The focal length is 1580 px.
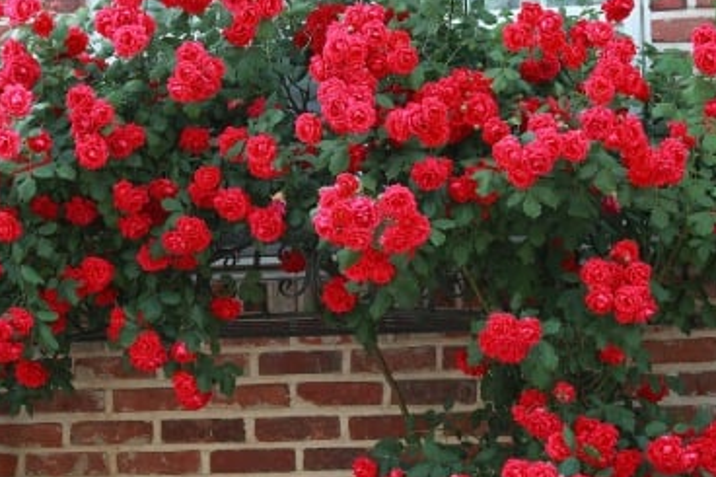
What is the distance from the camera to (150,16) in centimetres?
368

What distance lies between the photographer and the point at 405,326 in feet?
13.3

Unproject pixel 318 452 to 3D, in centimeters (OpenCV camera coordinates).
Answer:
(-11, 57, 420)

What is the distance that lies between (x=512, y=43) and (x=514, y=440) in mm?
923

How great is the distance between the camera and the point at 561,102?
3.50 meters

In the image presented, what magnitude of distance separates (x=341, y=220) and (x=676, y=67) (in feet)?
3.56

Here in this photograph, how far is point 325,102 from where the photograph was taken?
10.9 feet

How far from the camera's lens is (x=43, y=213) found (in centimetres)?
367

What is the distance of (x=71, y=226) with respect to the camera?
3720mm

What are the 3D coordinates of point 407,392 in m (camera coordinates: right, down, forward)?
(0.13, 0.40, 4.17)

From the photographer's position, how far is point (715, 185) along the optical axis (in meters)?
3.51

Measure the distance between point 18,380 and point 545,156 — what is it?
57.5 inches

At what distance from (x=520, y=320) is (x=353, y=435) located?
0.98m

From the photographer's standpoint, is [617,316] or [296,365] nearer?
[617,316]

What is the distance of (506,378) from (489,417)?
0.12m

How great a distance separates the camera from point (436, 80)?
141 inches

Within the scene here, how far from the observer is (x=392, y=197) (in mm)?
3153

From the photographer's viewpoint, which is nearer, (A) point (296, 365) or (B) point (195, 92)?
(B) point (195, 92)

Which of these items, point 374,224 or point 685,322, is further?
point 685,322

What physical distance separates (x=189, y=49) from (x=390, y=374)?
3.26 feet

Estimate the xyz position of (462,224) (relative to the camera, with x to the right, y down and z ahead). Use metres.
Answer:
(0.22, -0.03, 3.38)
